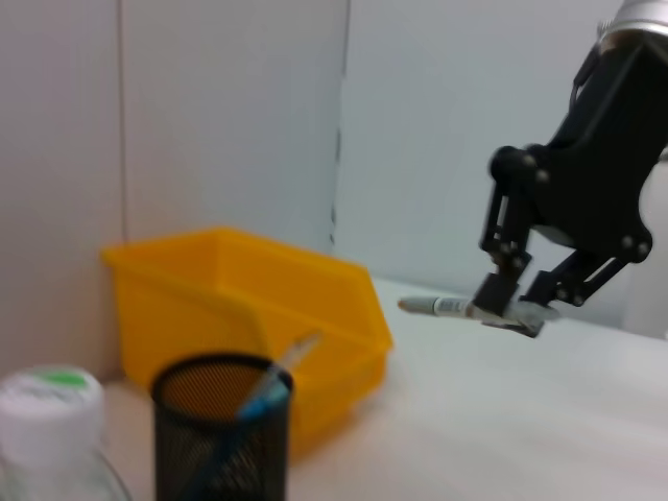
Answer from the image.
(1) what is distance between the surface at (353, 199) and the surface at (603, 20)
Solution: Going straight from the surface at (353, 199) to the surface at (603, 20) covers 0.382 m.
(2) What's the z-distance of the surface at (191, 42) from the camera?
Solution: Measured from the camera, the surface at (191, 42) is 0.595 m away.
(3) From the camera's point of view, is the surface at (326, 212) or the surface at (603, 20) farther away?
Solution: Between the surface at (603, 20) and the surface at (326, 212), the more distant from the lens is the surface at (326, 212).
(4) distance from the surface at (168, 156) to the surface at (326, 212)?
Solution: A straight line from the surface at (168, 156) to the surface at (326, 212) would be 0.346 m long.
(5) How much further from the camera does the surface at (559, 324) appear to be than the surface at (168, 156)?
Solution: The depth gap between the surface at (168, 156) and the farther surface at (559, 324) is 0.196 m.
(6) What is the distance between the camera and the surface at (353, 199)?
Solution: Along the camera's viewing axis, the surface at (353, 199) is 0.914 m out.
